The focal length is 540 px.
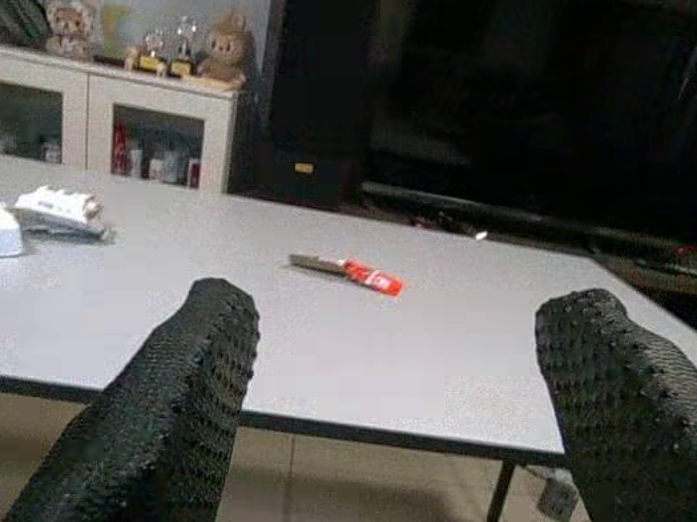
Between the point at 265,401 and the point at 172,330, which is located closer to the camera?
the point at 172,330

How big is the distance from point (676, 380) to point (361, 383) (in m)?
0.453

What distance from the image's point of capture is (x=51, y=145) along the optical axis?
4.798 feet

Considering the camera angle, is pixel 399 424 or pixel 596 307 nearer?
pixel 596 307

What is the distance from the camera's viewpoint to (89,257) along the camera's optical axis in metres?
0.670

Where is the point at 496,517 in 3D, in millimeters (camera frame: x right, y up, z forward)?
(369, -640, 1323)

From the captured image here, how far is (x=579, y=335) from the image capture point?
89 mm

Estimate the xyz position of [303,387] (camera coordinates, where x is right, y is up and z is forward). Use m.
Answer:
(-0.041, -0.115, 0.486)

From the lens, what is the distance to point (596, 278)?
0.994 metres

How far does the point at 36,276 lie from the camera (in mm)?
590

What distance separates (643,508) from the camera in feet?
0.221

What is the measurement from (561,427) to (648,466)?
0.088ft

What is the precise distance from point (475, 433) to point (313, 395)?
0.146 m

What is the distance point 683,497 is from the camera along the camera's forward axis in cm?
6.1

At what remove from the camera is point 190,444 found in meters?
0.067

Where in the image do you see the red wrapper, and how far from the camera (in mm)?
[345, 272], 753 mm

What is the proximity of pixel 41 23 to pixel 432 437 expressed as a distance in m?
1.727

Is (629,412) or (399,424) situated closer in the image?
(629,412)
